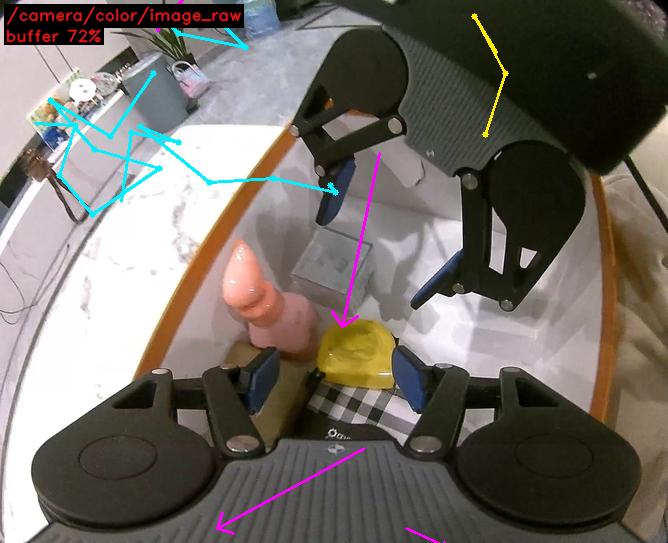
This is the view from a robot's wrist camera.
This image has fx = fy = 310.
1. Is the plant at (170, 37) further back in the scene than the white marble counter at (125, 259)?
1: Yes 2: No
1
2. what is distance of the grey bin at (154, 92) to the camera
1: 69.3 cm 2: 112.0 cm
2
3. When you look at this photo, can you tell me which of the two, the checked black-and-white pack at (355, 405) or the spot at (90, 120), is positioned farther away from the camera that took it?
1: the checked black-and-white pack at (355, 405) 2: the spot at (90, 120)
2
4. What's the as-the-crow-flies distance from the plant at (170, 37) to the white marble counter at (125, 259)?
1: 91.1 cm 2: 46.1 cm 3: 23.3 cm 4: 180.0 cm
4
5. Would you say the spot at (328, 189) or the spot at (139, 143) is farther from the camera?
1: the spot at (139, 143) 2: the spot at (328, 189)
1
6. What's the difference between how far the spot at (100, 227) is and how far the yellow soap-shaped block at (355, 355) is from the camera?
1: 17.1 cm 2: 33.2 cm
1
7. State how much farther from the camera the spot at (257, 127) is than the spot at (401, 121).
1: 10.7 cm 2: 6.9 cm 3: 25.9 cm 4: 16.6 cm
3
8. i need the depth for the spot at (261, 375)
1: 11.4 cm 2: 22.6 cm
1
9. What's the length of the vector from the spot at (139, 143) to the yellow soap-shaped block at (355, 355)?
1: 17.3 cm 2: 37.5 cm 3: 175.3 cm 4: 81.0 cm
3
